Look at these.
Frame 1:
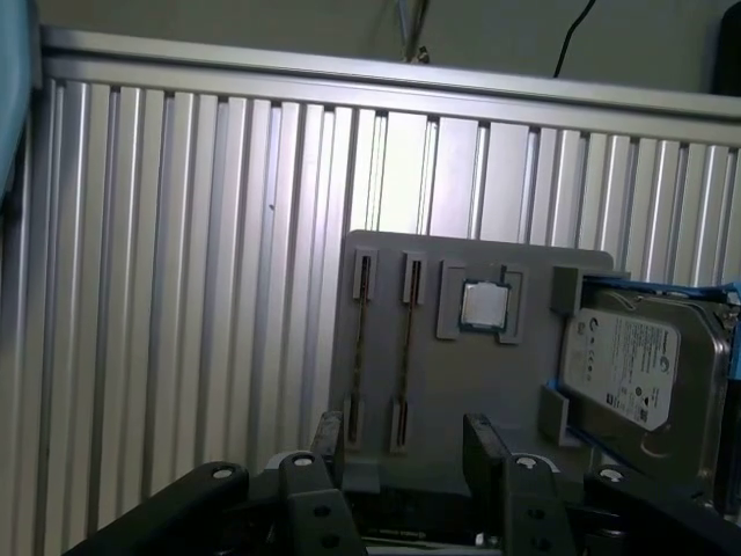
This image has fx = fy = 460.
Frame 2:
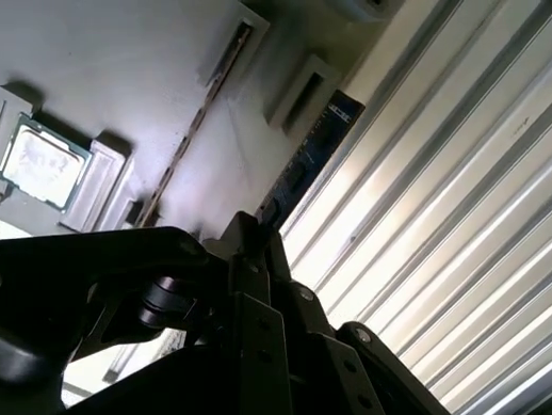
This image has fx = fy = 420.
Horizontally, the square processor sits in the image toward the left.
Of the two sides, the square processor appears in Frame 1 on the right.
